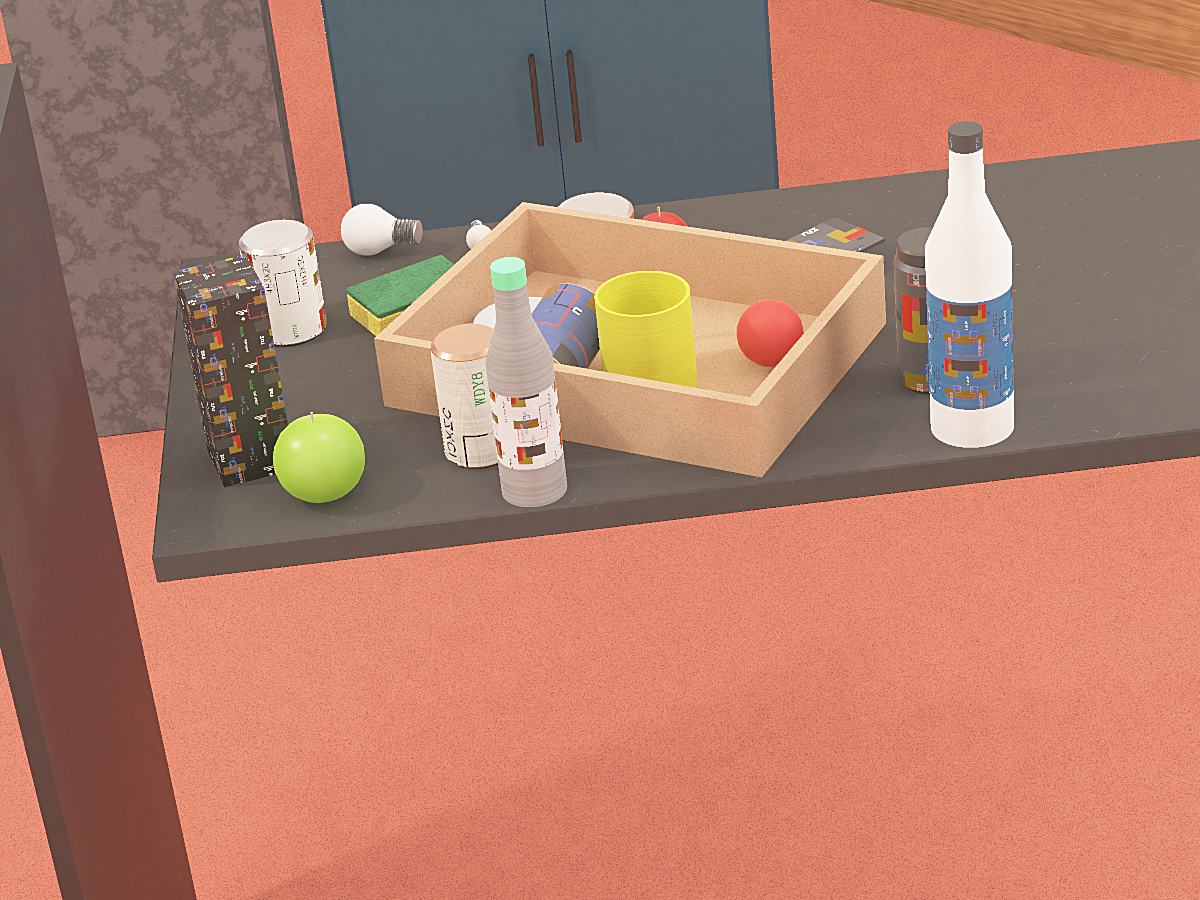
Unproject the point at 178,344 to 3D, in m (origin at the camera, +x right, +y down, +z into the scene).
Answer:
(-0.429, -0.108, 2.844)

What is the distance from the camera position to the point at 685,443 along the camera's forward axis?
2.55 m

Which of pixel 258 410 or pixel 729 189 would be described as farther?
pixel 729 189

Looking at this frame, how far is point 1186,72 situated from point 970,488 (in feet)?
4.93

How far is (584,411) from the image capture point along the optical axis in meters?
2.58

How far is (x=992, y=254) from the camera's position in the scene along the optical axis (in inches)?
96.24

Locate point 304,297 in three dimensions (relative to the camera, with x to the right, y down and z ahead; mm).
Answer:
(-296, -153, 2795)

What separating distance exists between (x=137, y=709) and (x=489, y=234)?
2.451ft

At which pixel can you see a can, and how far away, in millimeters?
[464, 395], 2539 millimeters

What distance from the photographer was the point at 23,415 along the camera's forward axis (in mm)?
2679

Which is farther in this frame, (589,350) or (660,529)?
(660,529)

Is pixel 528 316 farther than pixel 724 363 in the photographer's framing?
No

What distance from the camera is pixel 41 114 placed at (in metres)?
4.25

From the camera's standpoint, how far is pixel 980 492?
417.9cm

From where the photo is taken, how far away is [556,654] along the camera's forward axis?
3921mm

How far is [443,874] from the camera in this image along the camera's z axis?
3534mm

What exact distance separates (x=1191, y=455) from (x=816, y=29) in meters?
3.29

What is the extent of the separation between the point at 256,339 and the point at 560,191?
200.9cm
